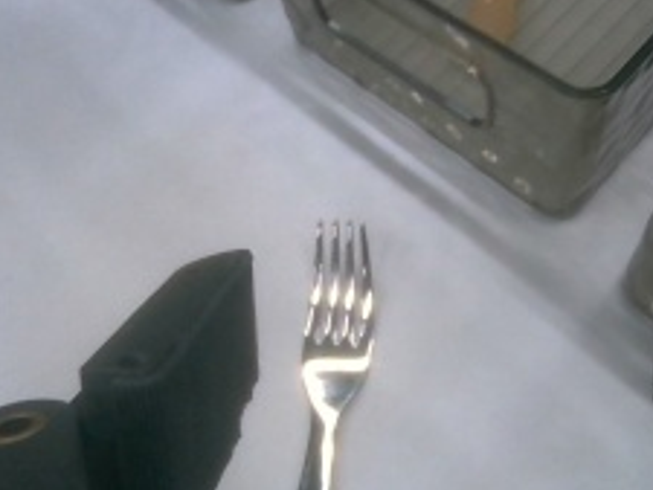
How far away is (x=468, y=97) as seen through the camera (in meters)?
0.23

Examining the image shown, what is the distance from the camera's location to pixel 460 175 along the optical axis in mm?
242

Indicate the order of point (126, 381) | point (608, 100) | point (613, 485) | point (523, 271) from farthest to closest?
1. point (523, 271)
2. point (613, 485)
3. point (608, 100)
4. point (126, 381)

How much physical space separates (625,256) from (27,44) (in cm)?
29.1

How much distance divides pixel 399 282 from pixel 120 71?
0.555ft

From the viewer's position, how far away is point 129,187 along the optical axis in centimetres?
27.3

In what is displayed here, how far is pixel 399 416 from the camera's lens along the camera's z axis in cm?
21.0

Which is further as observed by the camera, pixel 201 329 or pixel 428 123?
pixel 428 123

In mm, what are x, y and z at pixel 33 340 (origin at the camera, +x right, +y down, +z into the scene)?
(-110, 36, 252)

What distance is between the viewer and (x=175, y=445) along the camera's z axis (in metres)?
0.07

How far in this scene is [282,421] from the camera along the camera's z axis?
0.715 feet

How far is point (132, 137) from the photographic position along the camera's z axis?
0.933ft

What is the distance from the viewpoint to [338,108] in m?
0.27

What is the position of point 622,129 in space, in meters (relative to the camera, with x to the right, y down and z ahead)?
(0.096, -0.038, 0.195)

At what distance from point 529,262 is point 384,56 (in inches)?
3.65

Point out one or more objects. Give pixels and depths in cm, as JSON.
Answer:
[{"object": "fork", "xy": [332, 378], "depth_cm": 22.0}]

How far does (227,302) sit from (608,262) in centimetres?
17.0

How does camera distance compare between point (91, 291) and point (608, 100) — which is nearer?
point (608, 100)
